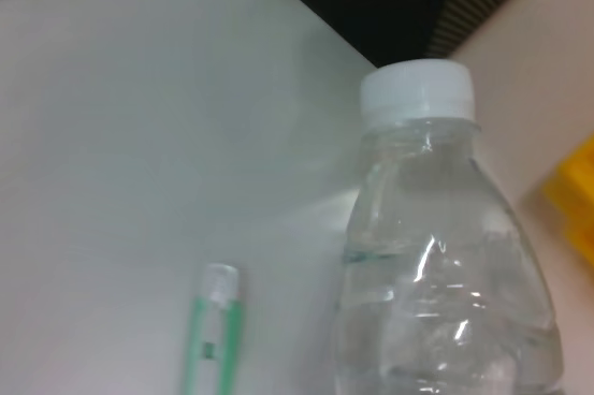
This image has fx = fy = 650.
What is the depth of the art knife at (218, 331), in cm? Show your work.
Real span: about 1.7 cm
Edge pixels: (190, 327), (240, 334)
Span in the image = sqrt((240 - 190)^2 + (334 - 327)^2) = 50 px
Distance = focal length * real span / span in the image = 650 * 1.7 / 50 = 22.1 cm
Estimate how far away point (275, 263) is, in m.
0.235
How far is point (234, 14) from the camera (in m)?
0.265
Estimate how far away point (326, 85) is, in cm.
25.4
